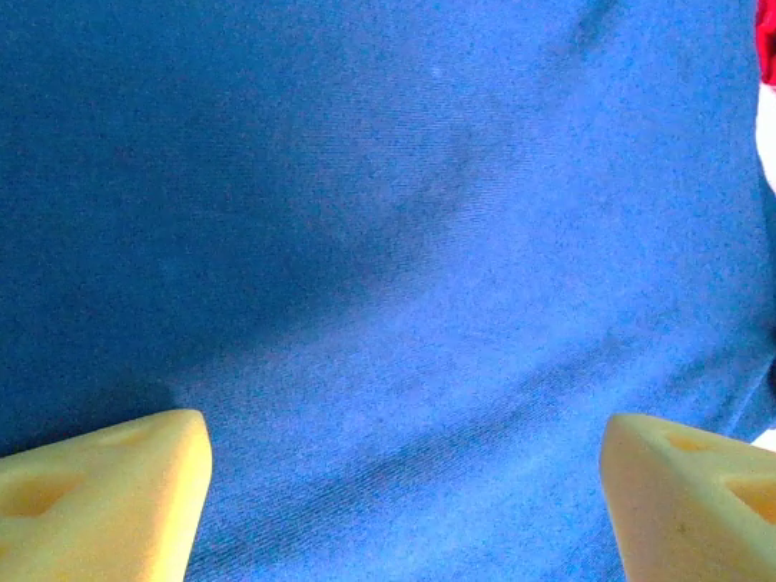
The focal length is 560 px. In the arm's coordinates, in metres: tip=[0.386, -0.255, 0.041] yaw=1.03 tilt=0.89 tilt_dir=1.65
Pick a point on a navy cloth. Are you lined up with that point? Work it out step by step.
Navy cloth: at (381, 181)
Going straight down, the gripper lands at: (308, 406)
Gap right in the picture ~ 0.020 m
Gap up in the picture ~ 0.047 m
Picture right, in the arm's axes = (cos(yaw), sin(yaw)) = (cos(1.03), sin(1.03)) = (0.515, 0.857)
Picture up, in the arm's axes = (-sin(yaw), cos(yaw)) = (-0.857, 0.515)
Move = gap right * picture right + gap up * picture up = 0.020 * (0.515, 0.857) + 0.047 * (-0.857, 0.515) = (-0.030, 0.041) m
Goal = tip + move = (0.386, -0.255) + (-0.030, 0.041) = (0.356, -0.214) m
Distance to move = sqrt((-0.030)**2 + 0.041**2) = 0.051 m
Lined up (within 0.02 m)? 0.051 >= 0.02, so no
